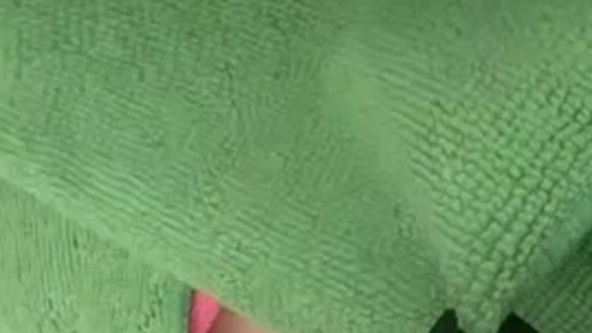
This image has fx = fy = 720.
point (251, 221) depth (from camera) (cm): 14.2
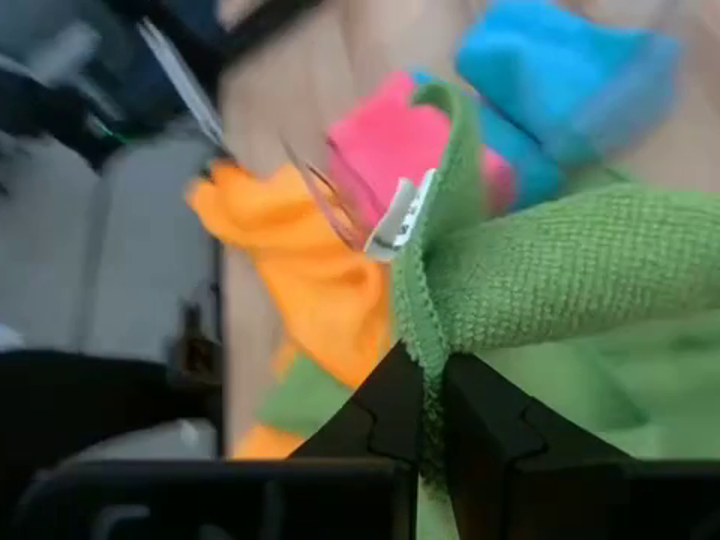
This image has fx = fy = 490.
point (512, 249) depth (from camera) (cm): 11.3
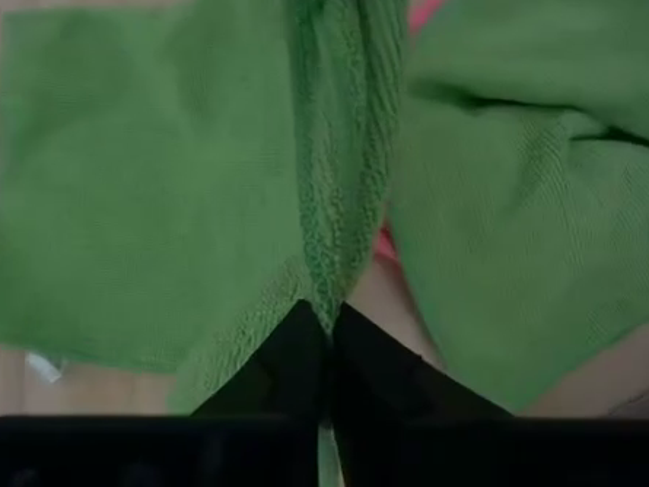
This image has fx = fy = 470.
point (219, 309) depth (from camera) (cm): 23.5
